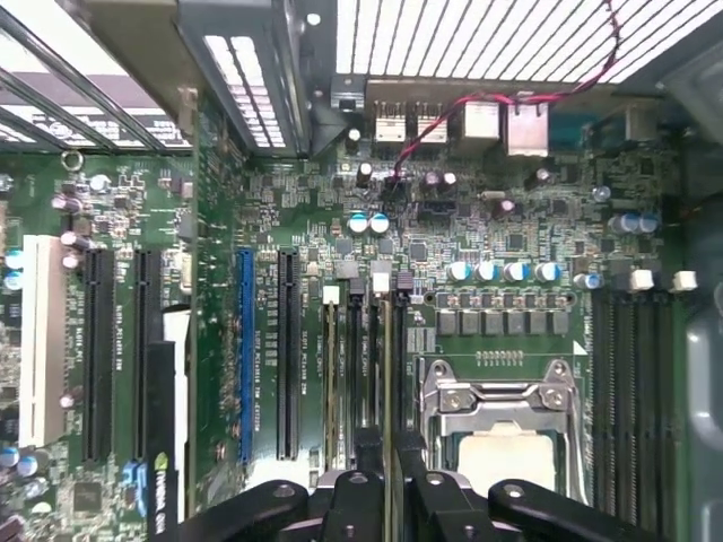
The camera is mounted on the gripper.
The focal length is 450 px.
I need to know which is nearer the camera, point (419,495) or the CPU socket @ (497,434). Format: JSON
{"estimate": "point (419,495)"}
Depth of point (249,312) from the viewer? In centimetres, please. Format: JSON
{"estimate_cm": 19.5}
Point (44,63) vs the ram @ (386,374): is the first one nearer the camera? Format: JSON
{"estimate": true}
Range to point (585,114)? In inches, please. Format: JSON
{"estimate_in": 7.7}
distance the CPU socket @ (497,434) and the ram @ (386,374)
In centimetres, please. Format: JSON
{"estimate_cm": 5.6}
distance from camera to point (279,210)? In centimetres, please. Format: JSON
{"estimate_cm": 20.1}
